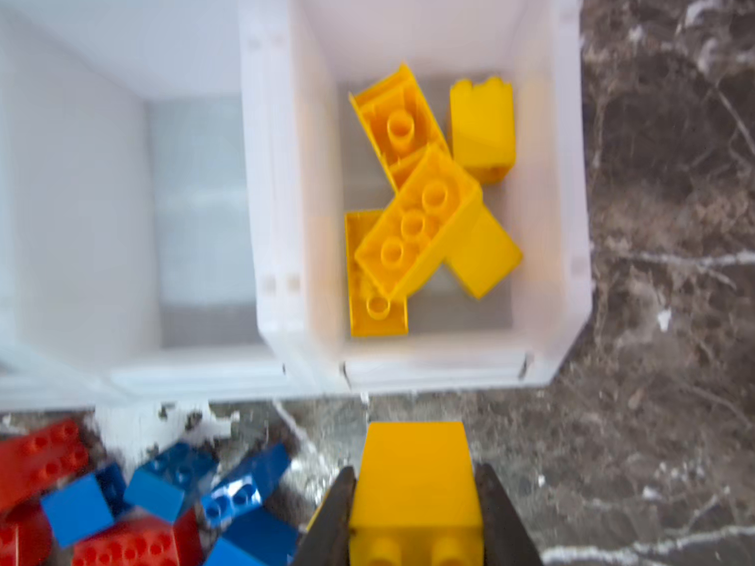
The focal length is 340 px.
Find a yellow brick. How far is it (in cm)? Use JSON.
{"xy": [417, 512], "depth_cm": 7.6}
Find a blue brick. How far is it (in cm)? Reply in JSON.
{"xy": [250, 483], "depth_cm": 18.0}
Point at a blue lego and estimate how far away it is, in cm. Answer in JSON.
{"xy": [173, 479], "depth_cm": 19.0}
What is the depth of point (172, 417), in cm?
21.9
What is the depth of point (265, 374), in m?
0.172
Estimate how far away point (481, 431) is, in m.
0.213
